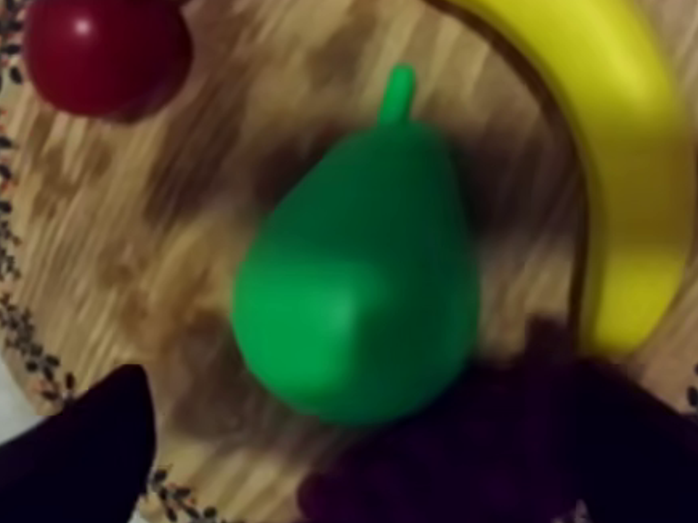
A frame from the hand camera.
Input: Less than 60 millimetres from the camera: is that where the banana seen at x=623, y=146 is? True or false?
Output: False.
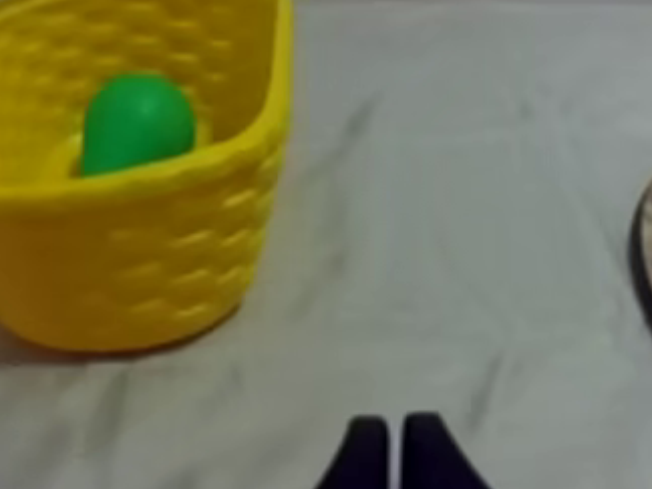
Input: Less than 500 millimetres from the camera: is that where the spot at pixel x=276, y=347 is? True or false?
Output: True.
